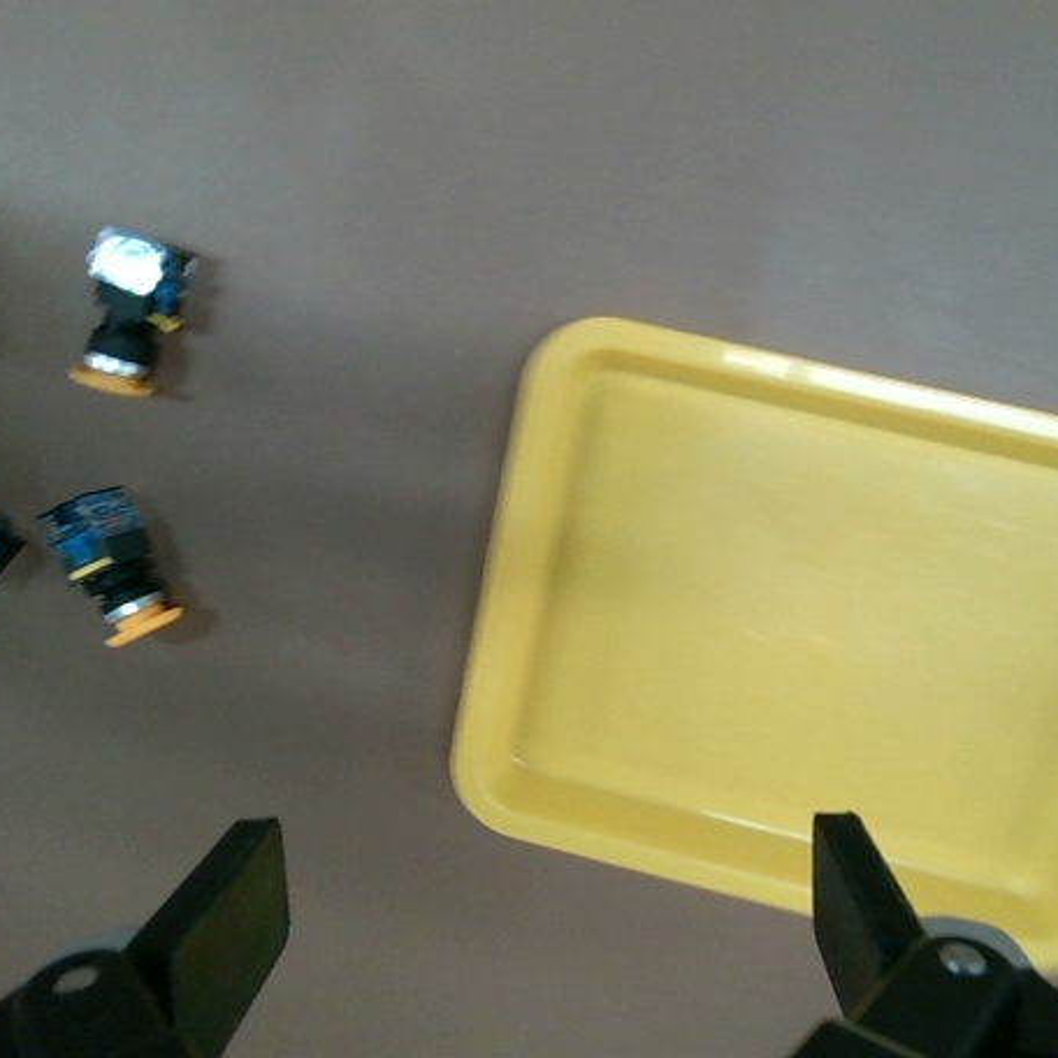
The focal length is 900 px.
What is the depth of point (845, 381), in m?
0.406
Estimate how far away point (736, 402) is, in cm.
43.5
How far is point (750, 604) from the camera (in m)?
0.451
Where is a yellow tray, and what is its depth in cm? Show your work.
Pixel: (792, 588)
Endpoints: (791, 906), (911, 386)
Size in pixels = sqrt((911 - 791)**2 + (906 - 386)**2) = 534 px
Physical size ~ 26.1 cm
Distance = focal length * physical size / size in pixels = 900 * 26.1 / 534 = 44.0 cm
